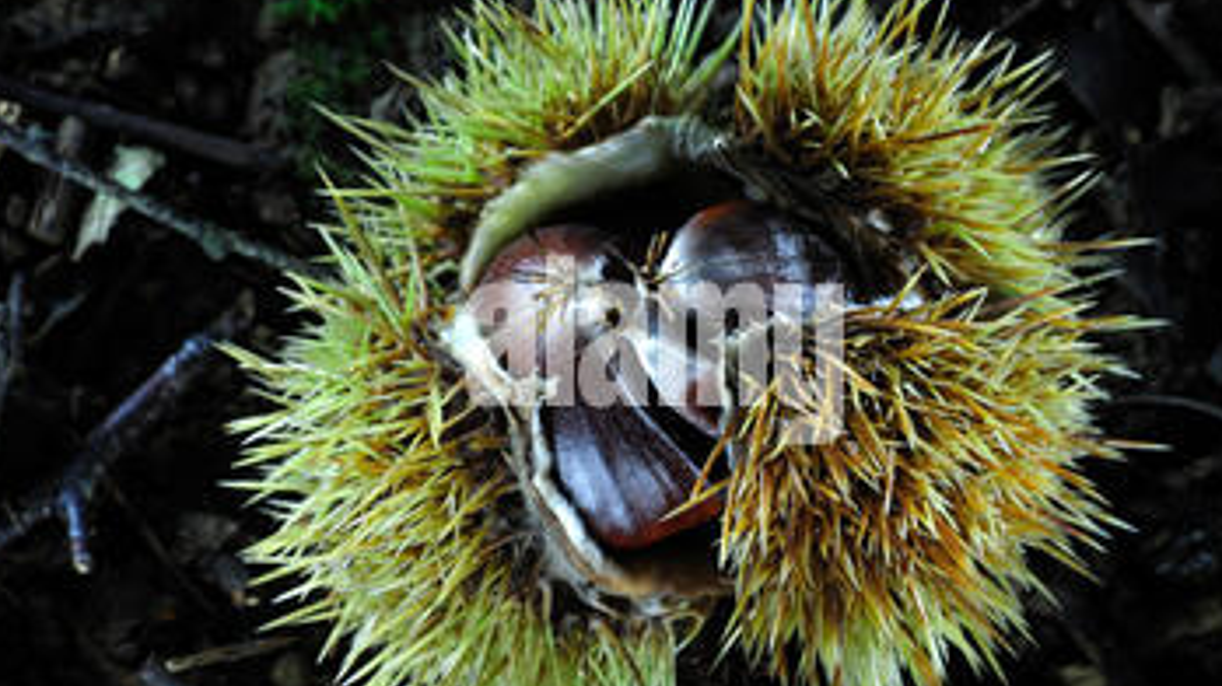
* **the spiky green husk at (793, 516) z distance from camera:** 123 millimeters
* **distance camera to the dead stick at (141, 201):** 161 millimeters
